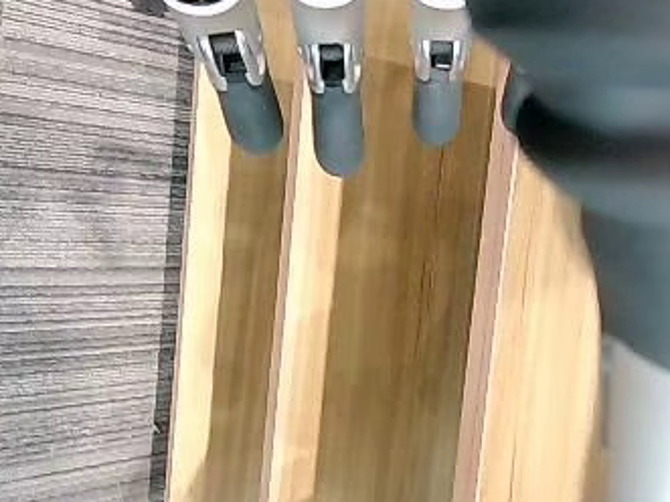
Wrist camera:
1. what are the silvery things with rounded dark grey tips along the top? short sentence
They're the fingers of the robot's gripper.
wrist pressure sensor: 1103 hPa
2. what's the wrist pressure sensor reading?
1103 hPa
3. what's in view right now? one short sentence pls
Grey-tipped robot fingers, some light wooden boards, a streaky grey surface on the left and a blurry dark part on the right.
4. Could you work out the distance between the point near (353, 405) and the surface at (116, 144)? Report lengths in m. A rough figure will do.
0.32 metres
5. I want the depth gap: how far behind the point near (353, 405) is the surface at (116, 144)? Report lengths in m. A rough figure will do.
0.17 metres
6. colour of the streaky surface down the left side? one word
Grey
